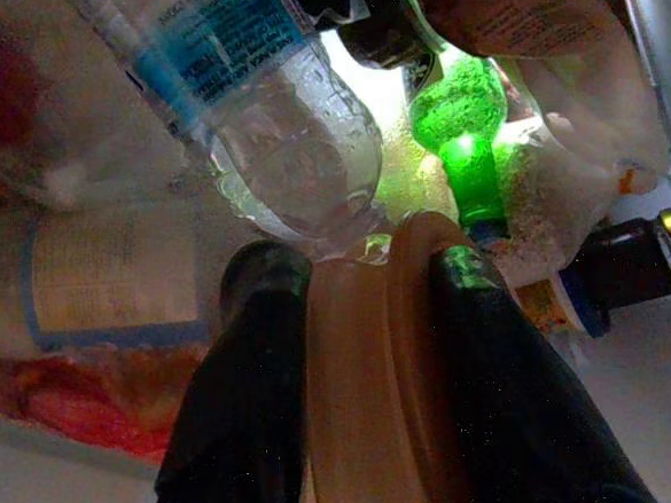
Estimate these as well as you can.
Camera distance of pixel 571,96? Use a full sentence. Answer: The depth of pixel 571,96 is 0.280 metres.
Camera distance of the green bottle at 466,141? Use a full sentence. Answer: The depth of the green bottle at 466,141 is 0.326 metres.
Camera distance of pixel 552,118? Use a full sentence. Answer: The depth of pixel 552,118 is 0.300 metres.
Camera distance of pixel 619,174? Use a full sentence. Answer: The depth of pixel 619,174 is 0.323 metres.
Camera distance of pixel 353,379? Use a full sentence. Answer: The depth of pixel 353,379 is 0.073 metres.
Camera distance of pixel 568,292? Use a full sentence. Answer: The depth of pixel 568,292 is 0.355 metres.
